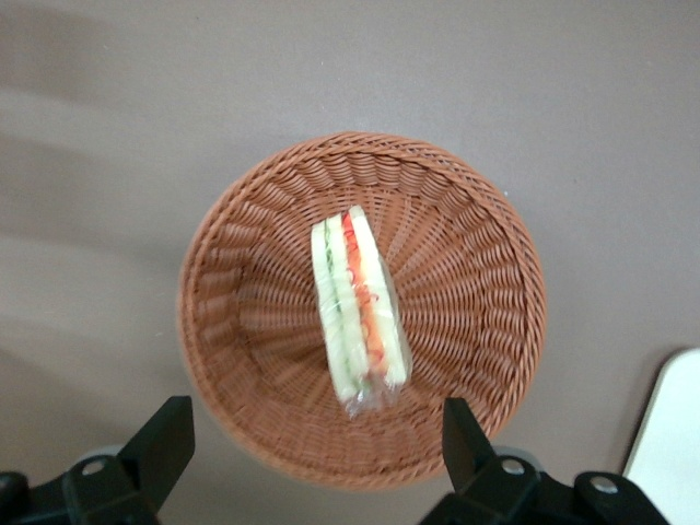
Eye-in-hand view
Operator: I want to know how far the sandwich seen at 357,315 is from the camera. No need to be exact.
Robot: 28 cm
Operator: In terms of depth, which comes first from the camera: point 337,304 or the round reddish-brown basket seen at 470,328?
Robot: Point 337,304
Operator: Estimate the distance between the camera and point 346,253. No need to be exact.
Robot: 31 cm
Operator: Given point 485,474 and point 95,362, return the one closer to the camera.
Robot: Point 485,474
Operator: quick q: the cream tray seen at 676,438 under 24 cm from the cam? Write 1 for yes and 0 for no.
Robot: 0
Operator: Work out how far point 234,118 is from the camera's viewpoint. No need to be exact.
Robot: 36 cm
